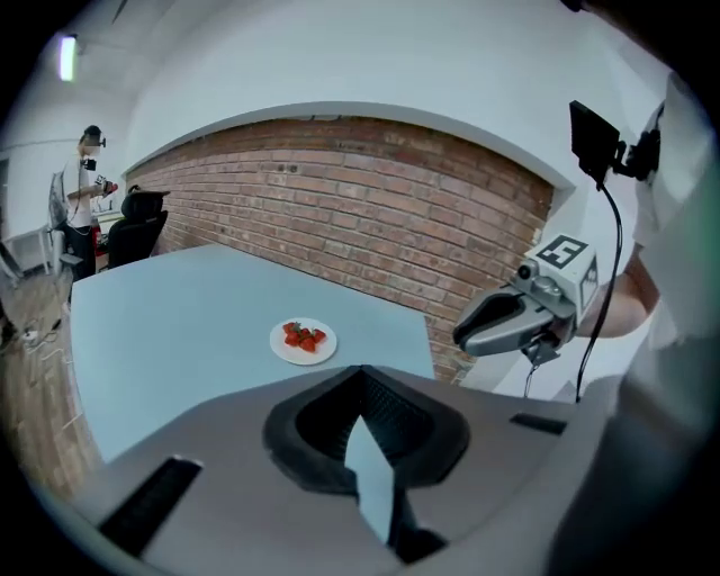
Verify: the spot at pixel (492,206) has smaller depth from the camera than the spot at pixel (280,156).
Yep
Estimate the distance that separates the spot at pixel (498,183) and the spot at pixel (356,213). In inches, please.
Roughly 21.3 inches
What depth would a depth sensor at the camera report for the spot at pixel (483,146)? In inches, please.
Roughly 16.5 inches
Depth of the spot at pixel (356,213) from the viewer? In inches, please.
Roughly 24.1 inches
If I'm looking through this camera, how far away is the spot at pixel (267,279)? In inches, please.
Roughly 23.2 inches
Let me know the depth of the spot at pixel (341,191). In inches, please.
Roughly 23.5 inches
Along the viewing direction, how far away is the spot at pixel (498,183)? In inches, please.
Roughly 17.9 inches
